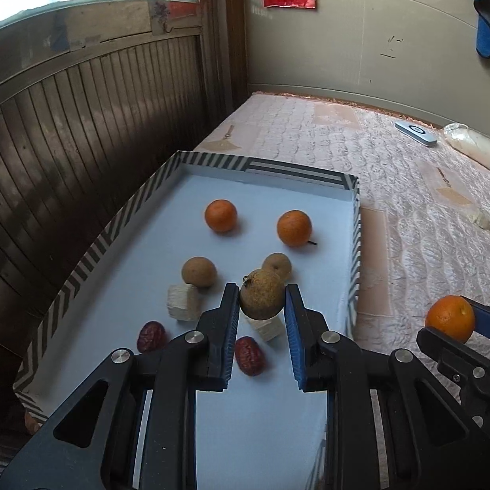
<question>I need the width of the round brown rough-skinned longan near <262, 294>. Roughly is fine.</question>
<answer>0.02 m</answer>
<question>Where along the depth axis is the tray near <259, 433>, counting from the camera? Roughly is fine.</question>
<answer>0.12 m</answer>
